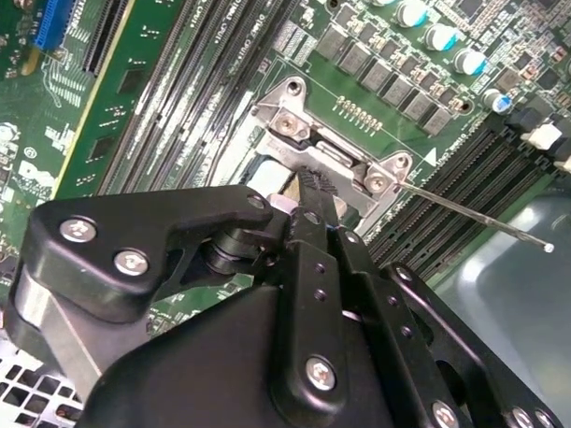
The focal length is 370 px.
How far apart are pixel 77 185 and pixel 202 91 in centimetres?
6.2

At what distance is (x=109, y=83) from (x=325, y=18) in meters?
0.078

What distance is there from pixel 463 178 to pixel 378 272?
7.6 cm

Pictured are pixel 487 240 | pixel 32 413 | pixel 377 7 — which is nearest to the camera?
pixel 377 7

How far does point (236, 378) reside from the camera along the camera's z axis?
6.2cm

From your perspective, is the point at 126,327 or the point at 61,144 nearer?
the point at 126,327

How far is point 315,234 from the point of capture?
0.115 m

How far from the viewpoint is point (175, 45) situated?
0.137m

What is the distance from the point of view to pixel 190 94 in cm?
14.6

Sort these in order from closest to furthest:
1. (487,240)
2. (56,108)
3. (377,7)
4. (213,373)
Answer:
(213,373) → (377,7) → (56,108) → (487,240)

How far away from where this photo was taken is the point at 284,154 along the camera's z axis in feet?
0.507

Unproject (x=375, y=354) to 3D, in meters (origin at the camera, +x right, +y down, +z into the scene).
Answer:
(0.020, 0.031, 0.082)

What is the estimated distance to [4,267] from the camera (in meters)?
0.196

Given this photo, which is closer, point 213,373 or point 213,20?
point 213,373

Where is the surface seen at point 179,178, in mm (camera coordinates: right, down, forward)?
(-47, -16, 165)

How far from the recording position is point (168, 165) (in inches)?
6.38

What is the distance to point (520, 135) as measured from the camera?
14.2 centimetres

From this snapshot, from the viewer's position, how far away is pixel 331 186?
158 mm

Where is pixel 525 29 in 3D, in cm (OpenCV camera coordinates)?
(8.7, -6.7, 13.4)

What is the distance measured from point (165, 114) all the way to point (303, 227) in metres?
0.079

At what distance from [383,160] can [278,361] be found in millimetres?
115

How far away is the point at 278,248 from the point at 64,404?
229 millimetres

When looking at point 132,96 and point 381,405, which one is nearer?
point 381,405
